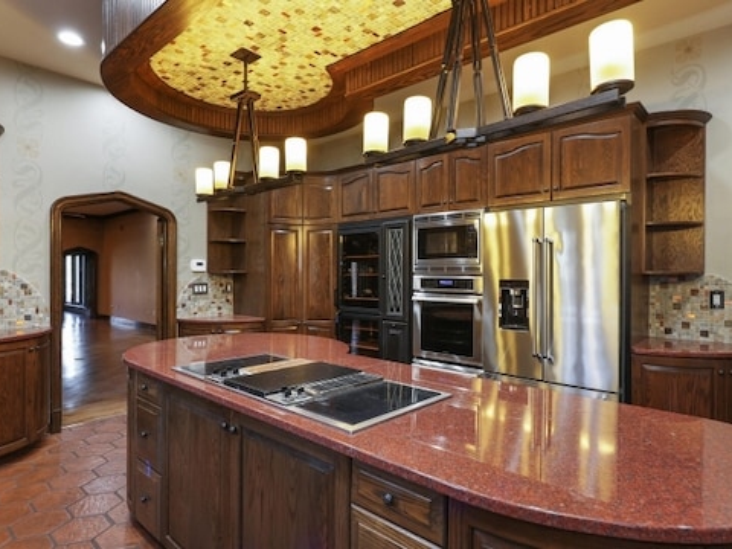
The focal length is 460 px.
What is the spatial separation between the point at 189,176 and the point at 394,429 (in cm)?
442

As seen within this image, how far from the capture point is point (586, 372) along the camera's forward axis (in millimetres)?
3029

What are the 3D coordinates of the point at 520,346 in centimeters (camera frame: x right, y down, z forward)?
(111, 52, 333)

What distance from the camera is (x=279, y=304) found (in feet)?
15.9

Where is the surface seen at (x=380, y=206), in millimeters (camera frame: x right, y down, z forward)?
(136, -646, 4386)

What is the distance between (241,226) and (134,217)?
21.4 feet

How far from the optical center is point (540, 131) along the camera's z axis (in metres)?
3.28

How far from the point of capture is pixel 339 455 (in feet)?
4.36

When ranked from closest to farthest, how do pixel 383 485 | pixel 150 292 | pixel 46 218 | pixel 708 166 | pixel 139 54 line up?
pixel 383 485, pixel 139 54, pixel 708 166, pixel 46 218, pixel 150 292

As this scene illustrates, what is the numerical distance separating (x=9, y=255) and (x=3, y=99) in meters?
1.29

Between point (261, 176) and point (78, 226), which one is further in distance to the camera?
point (78, 226)

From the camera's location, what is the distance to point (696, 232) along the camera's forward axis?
3.24m

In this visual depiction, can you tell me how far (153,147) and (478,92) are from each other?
3.91m

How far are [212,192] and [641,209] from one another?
291 cm

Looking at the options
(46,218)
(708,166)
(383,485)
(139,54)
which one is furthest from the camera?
(46,218)

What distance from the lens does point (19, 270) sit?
385 cm

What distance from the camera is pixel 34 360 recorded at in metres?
3.43

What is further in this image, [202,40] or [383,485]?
[202,40]

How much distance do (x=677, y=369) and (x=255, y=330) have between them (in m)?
3.66

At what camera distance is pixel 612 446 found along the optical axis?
1240 millimetres

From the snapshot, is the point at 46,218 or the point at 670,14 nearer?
the point at 670,14

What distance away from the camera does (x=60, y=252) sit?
4.06 metres

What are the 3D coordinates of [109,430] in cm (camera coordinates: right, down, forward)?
(-223, 136, 395)
